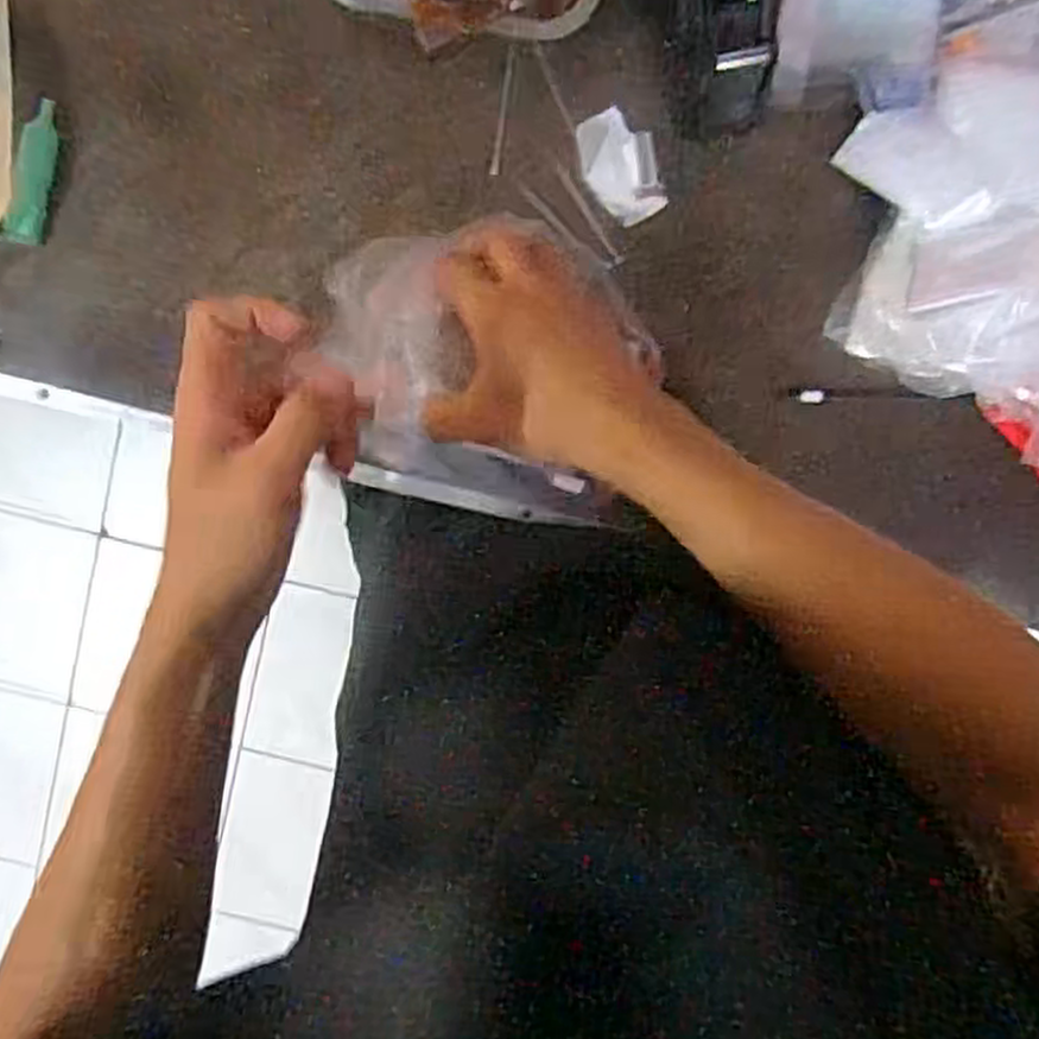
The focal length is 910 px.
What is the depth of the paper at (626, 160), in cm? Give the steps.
Edge pixels: (596, 113), (646, 222)
Real span ≈ 8.3 cm
Apparent span = √((646 − 596)² + (222 − 113)²) = 120 px
Depth = focal length × real span ÷ apparent span = 910 × 8.3 ÷ 120 = 62.9 cm
